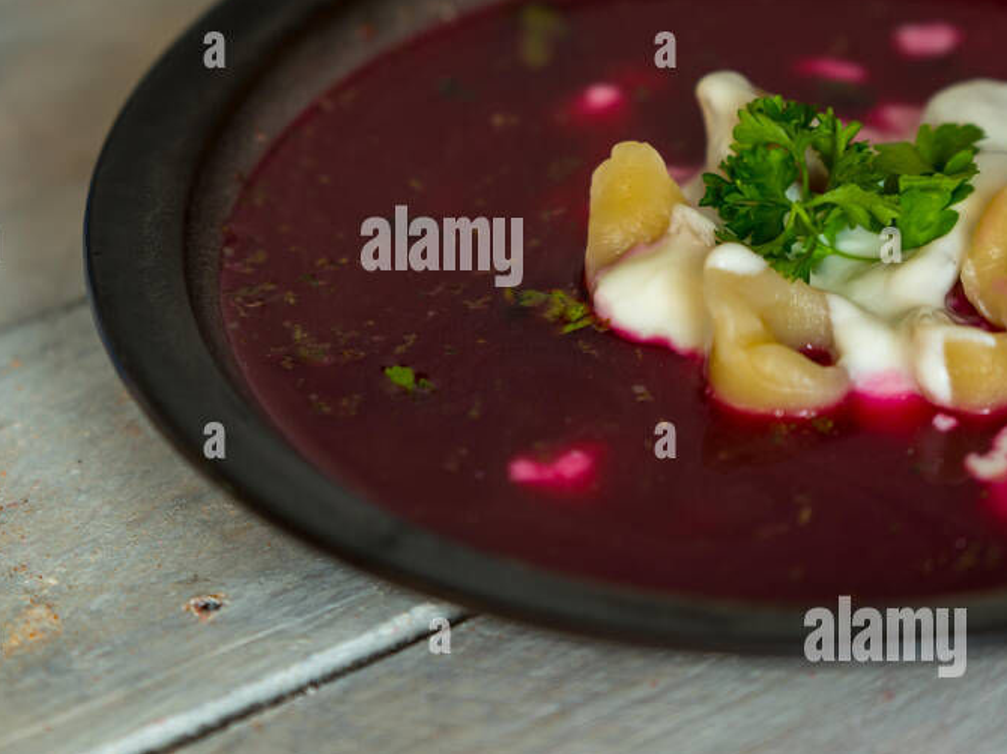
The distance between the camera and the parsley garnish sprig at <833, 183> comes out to 540 millimetres.
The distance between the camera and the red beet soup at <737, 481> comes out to 510 millimetres.
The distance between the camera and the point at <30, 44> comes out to 668 millimetres.
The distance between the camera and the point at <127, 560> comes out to 532 millimetres.
